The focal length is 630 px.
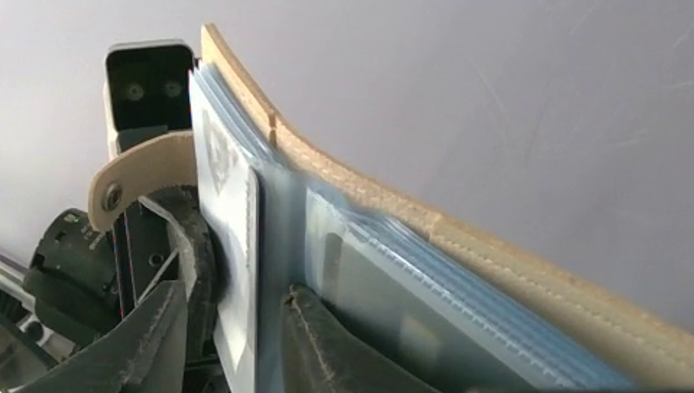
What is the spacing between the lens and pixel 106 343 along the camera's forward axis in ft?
0.317

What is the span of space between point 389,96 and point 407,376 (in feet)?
1.746

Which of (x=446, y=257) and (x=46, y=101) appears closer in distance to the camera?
(x=446, y=257)

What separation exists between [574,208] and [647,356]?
0.567 meters

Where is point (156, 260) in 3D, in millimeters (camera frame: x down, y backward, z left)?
(25, -233, 73)

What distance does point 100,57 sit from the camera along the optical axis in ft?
2.030

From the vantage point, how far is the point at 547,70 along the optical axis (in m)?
0.587

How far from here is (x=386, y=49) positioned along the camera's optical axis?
59.3 centimetres

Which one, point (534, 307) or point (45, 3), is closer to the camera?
point (534, 307)

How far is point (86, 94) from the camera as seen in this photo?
0.635 metres

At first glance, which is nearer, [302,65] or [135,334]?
[135,334]

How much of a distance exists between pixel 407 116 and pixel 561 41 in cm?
14.3

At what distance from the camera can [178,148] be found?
194mm

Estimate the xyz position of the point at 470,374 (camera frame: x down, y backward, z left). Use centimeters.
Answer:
(2.8, -10.1, -1.9)

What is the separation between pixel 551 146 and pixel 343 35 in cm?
21.6

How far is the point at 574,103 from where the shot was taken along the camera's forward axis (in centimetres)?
59.5

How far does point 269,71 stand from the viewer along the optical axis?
1.999 feet

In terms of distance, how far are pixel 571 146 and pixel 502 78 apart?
8.9 centimetres

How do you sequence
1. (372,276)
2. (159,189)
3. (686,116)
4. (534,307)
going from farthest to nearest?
(686,116) → (159,189) → (372,276) → (534,307)

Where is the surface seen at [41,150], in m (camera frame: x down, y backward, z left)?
(-0.052, -0.662, 0.344)

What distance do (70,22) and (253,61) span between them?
19.6cm

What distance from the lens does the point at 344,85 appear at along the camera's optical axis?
608 millimetres

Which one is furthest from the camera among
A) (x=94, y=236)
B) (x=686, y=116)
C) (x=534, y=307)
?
(x=686, y=116)
